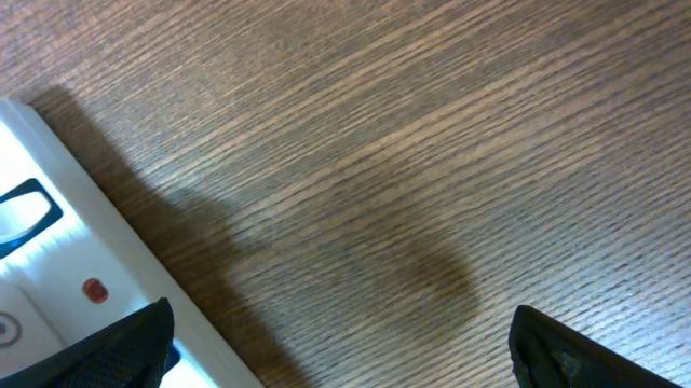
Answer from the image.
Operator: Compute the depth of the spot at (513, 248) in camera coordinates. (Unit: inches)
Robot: 4.2 inches
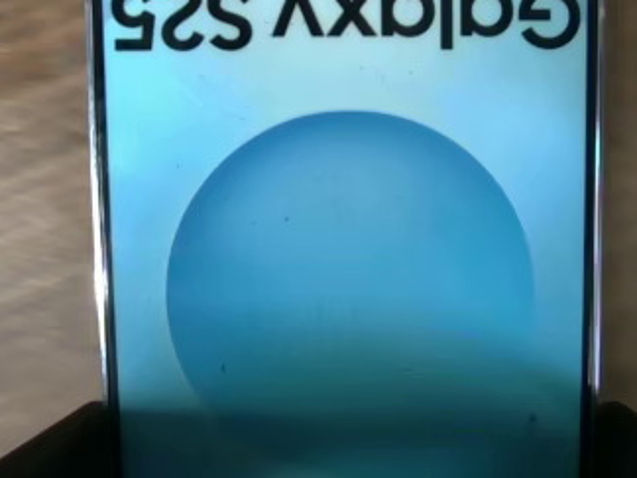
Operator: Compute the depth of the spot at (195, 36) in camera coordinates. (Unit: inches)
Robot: 3.2 inches
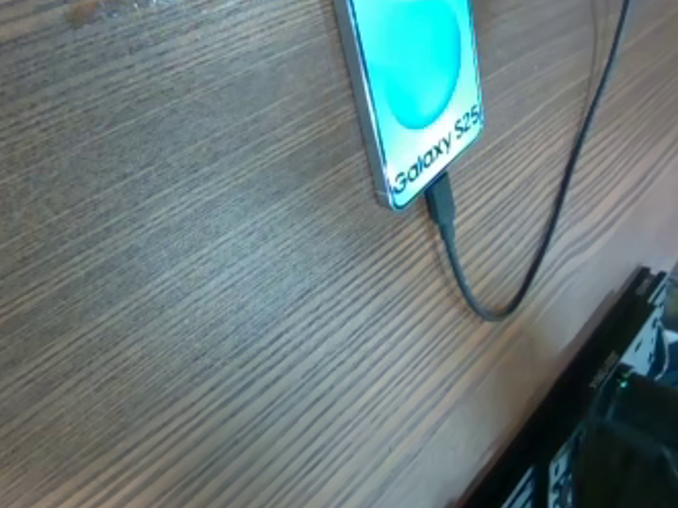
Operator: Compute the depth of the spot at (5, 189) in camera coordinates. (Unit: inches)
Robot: 5.9 inches
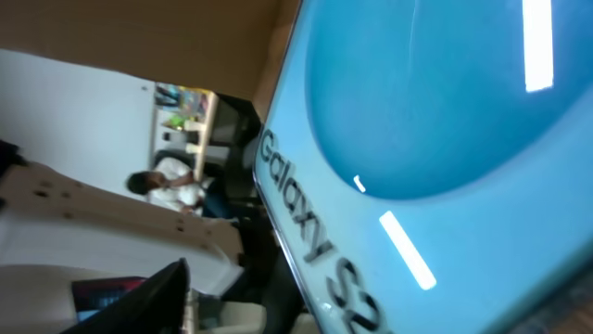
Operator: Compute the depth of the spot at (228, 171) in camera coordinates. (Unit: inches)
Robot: 102.2 inches
